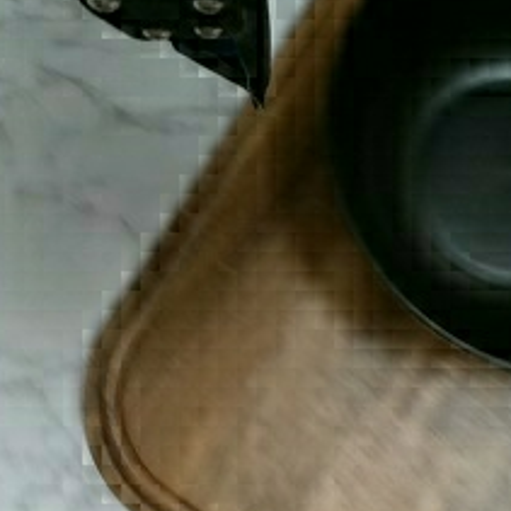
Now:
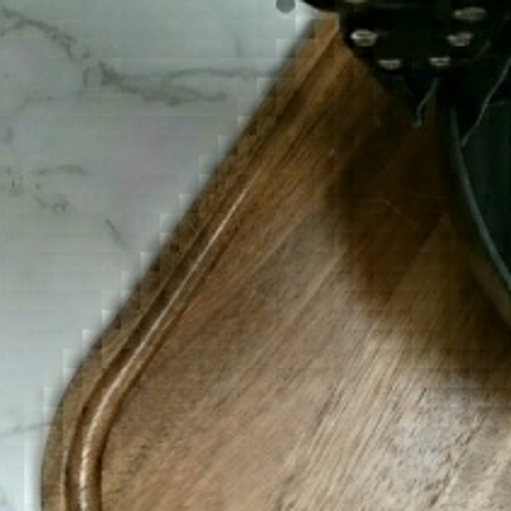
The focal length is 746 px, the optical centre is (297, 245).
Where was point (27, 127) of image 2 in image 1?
[64, 152]
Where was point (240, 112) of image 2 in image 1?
[217, 137]
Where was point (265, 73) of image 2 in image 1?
[229, 112]
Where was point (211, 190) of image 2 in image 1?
[194, 196]
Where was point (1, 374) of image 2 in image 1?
[50, 329]
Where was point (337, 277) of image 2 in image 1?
[285, 255]
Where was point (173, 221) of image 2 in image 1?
[167, 217]
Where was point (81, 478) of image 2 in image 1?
[108, 396]
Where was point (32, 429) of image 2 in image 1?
[75, 366]
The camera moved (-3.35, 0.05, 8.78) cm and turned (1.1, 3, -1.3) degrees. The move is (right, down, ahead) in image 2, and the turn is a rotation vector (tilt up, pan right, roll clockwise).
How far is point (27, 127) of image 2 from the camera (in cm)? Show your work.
Same point in image 1: (64, 152)
Lens distortion: small
Without the rotation = (64, 152) rotated by (-1.1, -3, 1.3) degrees = (23, 159)
Shift in y = 159 − 127 = 32 px
Pixels from centre = 159 − 245 = -86 px
Depth = (focal length × move down − pixels from centre × move ahead) ÷ shift = (746 × 0.05 − (-86) × 8.78) ÷ 32 = (37.3 − (-755.08)) ÷ 32 = 792.38 ÷ 32 = 24.8 cm
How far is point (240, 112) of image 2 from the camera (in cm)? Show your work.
Same point in image 1: (217, 137)
Lens distortion: small
Without the rotation = (217, 137) rotated by (-1.1, -3, 1.3) degrees = (180, 149)
Shift in x = 180 − 240 = -60 px
Pixels from centre = 180 − 297 = -117 px
Depth = (focal length × move right − pixels from centre × move ahead) ÷ shift = (746 × (-3.35) − (-117) × 8.78) ÷ (-60) = (-2499.1 − (-1027.26)) ÷ (-60) = -1471.84 ÷ (-60) = 24.5 cm
